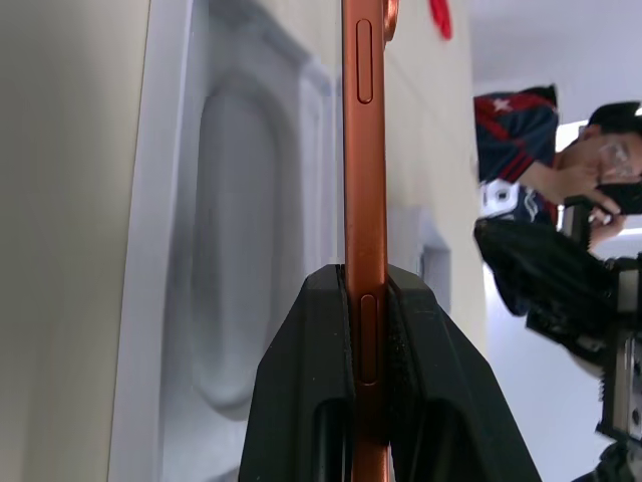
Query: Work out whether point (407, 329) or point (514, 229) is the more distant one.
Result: Point (514, 229)
